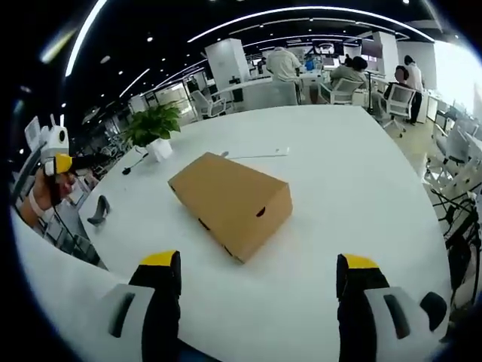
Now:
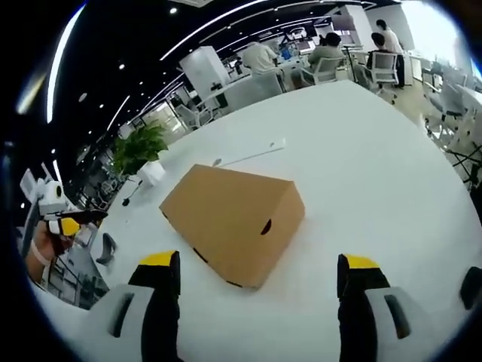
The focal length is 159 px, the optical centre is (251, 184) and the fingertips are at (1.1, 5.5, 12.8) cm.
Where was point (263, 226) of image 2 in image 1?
[258, 210]
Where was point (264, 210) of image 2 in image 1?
[260, 200]
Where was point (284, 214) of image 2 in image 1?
[276, 206]
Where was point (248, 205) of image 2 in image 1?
[250, 193]
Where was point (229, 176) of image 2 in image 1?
[235, 168]
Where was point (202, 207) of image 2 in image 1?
[211, 188]
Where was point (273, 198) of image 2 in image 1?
[269, 193]
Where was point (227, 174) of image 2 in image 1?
[234, 166]
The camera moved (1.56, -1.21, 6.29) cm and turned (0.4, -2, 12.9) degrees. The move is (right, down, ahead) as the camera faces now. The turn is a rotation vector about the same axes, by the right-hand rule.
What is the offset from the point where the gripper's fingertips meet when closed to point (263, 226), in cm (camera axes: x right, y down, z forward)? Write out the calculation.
In image 1: (258, 210)
Lens distortion: small
With the camera's turn undone = (258, 210) rotated by (-0.4, 2, -12.9) degrees = (269, 208)
Disparity in y = 208 - 226 = -18 px
Pixels from centre = 208 - 184 = 24 px
Depth = (focal length * move down - pixels from centre * move ahead) / disparity = (159 * (-1.21) - 24 * 6.29) / (-18) = (-192.39 - 150.96) / (-18) = -343.35 / (-18) = 19.1 cm
Right of the camera: about 1.4 cm
Down from the camera: about 5.3 cm
Offset = (right, down, depth) - fingertips = (1.4, 5.3, 19.1) - (1.1, 5.5, 12.8) = (0.3, -0.2, 6.3) cm
If I closed now, would that point be between the fingertips? no
